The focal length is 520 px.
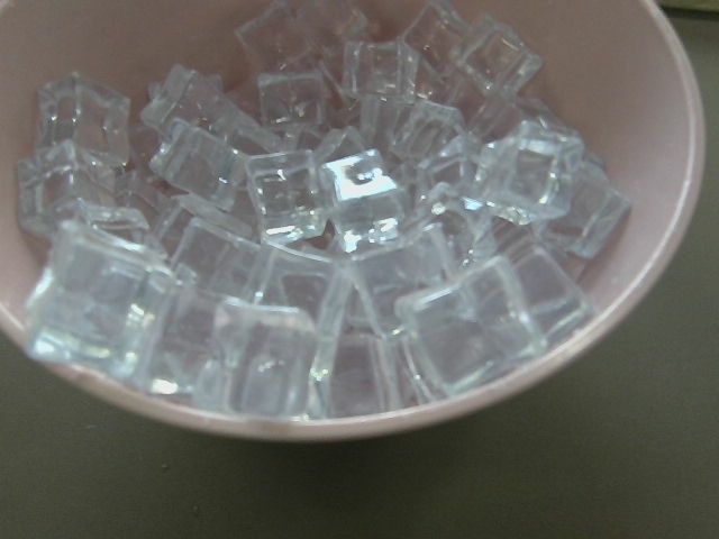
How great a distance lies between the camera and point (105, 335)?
11.1cm

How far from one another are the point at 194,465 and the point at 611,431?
152 millimetres

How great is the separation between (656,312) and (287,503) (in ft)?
0.537

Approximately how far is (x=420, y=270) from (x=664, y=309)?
0.441 feet

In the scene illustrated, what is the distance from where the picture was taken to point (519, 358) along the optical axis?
0.369ft

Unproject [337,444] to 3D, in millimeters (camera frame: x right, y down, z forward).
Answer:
(-8, 63, 191)

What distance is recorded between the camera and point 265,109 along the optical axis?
212 mm

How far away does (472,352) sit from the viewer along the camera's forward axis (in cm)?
11.7

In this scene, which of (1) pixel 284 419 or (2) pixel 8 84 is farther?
(2) pixel 8 84

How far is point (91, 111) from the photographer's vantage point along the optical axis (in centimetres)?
17.3

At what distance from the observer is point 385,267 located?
140mm

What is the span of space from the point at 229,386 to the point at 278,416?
0.043 ft

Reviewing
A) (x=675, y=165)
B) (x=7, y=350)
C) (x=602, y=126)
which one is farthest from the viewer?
(x=7, y=350)

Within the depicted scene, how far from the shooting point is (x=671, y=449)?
189mm

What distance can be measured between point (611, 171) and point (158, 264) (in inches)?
5.48

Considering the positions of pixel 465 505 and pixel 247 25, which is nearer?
pixel 465 505

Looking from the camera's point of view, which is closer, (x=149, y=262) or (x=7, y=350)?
(x=149, y=262)

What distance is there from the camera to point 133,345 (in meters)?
0.112

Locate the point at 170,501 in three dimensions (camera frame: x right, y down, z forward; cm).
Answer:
(-6.6, 8.0, 18.2)

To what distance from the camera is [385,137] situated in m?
0.203

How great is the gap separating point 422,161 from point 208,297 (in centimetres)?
10.3

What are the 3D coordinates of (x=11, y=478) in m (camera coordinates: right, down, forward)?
(-0.124, 0.074, 0.185)

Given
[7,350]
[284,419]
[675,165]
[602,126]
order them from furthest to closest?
[7,350] > [602,126] > [675,165] > [284,419]
